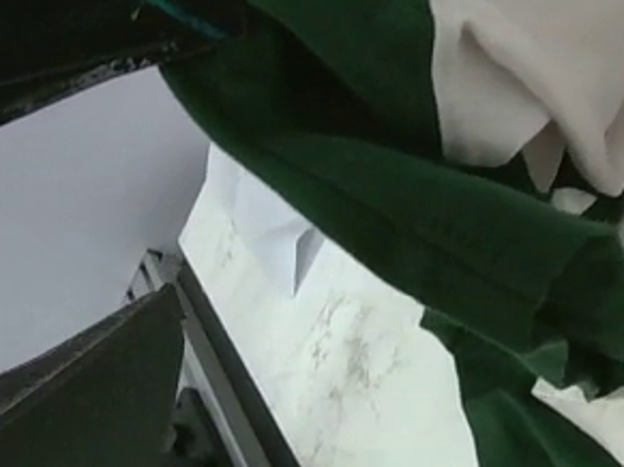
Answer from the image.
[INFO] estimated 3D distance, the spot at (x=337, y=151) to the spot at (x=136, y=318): 4.9 centimetres.
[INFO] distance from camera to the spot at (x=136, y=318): 13.4 centimetres.
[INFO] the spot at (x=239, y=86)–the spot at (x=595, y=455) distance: 22.2 centimetres.
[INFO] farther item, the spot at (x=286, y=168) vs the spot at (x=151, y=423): The spot at (x=286, y=168).
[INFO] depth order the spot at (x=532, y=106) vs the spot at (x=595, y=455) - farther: The spot at (x=595, y=455).
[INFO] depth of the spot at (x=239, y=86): 16.5 centimetres.
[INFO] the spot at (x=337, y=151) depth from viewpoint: 15.9 centimetres.
